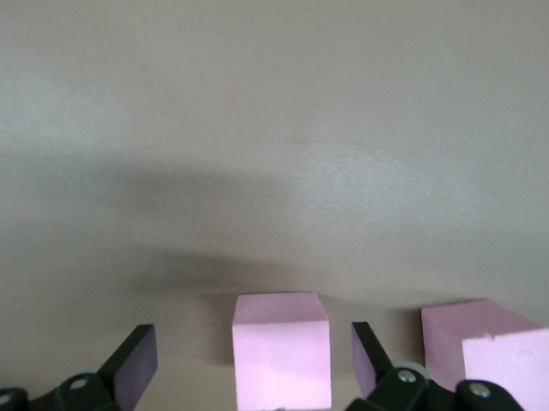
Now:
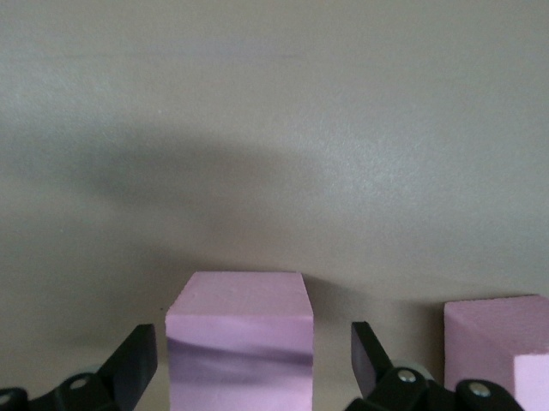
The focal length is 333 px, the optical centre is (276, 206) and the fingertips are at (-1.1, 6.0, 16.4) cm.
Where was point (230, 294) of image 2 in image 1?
[269, 309]
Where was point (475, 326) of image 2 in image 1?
[442, 324]
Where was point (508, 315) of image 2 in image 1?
[464, 314]
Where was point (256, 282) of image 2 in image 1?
[285, 300]
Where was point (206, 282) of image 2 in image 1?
[249, 302]
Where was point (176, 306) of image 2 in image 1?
[236, 319]
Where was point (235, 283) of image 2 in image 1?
[270, 302]
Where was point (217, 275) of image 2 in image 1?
[255, 296]
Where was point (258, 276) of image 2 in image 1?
[285, 295]
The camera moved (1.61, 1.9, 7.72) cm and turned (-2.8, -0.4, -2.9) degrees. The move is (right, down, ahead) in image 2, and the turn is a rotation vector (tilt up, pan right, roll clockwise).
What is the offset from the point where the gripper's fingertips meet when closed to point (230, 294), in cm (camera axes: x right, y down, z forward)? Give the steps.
In image 1: (269, 309)
Lens distortion: small
Corrected for the turn = (269, 309) rotated by (2.8, 0.4, 2.9) degrees = (267, 291)
Parallax in x = 267 - 230 = 37 px
Pixels from centre = 267 - 276 = -9 px
Depth = (focal length * move right - pixels from centre * move ahead) / parallax = (333 * 1.61 - (-9) * 7.72) / 37 = (536.13 - (-69.48)) / 37 = 605.61 / 37 = 16.4 cm
Right of the camera = (x - centre x) * depth / focal length = (230 - 276) * 16.4 / 333 = -2.3 cm
Down from the camera = (y - centre y) * depth / focal length = (294 - 206) * 16.4 / 333 = 4.3 cm
Offset = (right, down, depth) - fingertips = (-2.3, 4.3, 16.4) - (-1.1, 6.0, 16.4) = (-1.2, -1.7, 0.0) cm
Would the fingertips close on that exact spot? maybe
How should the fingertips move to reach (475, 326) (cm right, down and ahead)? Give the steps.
In image 1: (442, 324)
Lens distortion: small
Corrected for the turn = (442, 324) rotated by (2.8, 0.4, 2.9) degrees = (436, 314)
Parallax in x = 436 - 475 = -39 px
Pixels from centre = 436 - 276 = 160 px
Depth = (focal length * move right - pixels from centre * move ahead) / parallax = (333 * 1.61 - 160 * 7.72) / (-39) = (536.13 - 1235.2) / (-39) = -699.07 / (-39) = 17.9 cm
Right of the camera ≈ 10.9 cm
Down from the camera ≈ 6.5 cm
Offset = (right, down, depth) - fingertips = (10.9, 6.5, 17.9) - (-1.1, 6.0, 16.4) = (12.0, 0.5, 1.5) cm
Would the fingertips close on that exact spot? no
